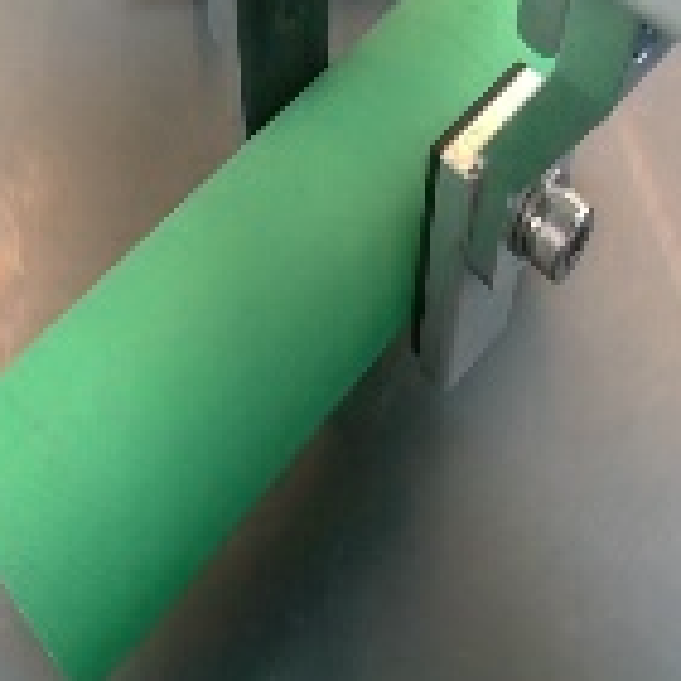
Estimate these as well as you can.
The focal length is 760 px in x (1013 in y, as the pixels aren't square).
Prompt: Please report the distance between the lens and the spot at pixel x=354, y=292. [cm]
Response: Its depth is about 13.1 centimetres.

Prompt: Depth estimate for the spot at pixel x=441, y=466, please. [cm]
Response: Depth: 16.0 centimetres.

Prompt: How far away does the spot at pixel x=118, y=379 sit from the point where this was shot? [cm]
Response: Roughly 11.4 centimetres.

